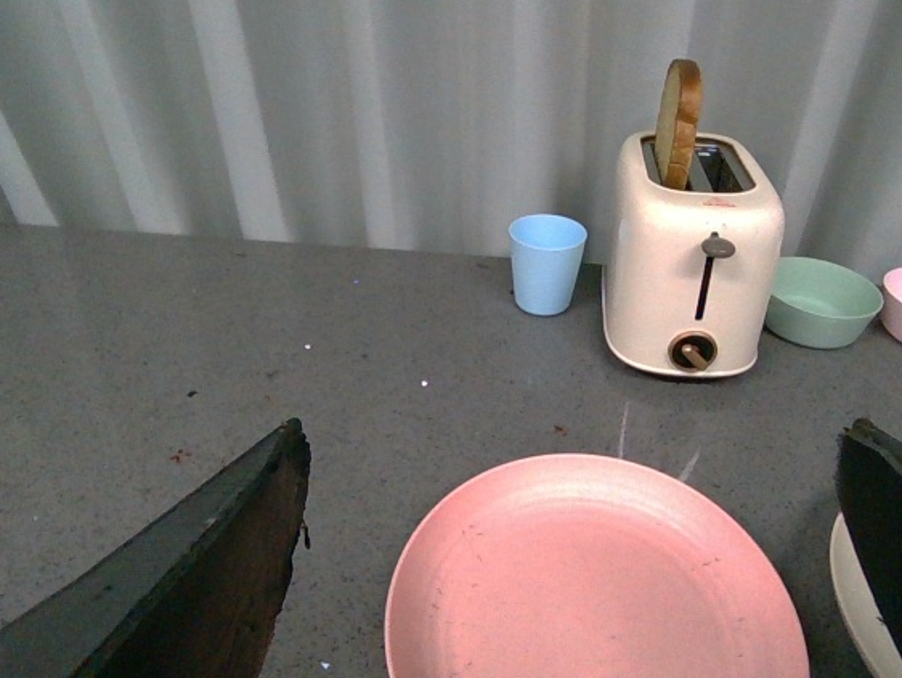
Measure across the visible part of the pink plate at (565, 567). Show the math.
Actual size ~ 22.0 cm
Edges: (395, 569), (772, 569)
Size in pixels = 772 - 395 = 377 px
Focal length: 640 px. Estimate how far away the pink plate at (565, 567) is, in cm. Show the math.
Depth = focal length * actual size / size in pixels = 640 * 22.0 / 377 = 37.3 cm
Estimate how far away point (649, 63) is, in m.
0.63
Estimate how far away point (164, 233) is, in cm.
80.4
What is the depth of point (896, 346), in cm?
61.2
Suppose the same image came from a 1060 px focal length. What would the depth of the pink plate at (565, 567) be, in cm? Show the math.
Depth = focal length * actual size / size in pixels = 1060 * 22.0 / 377 = 61.9 cm
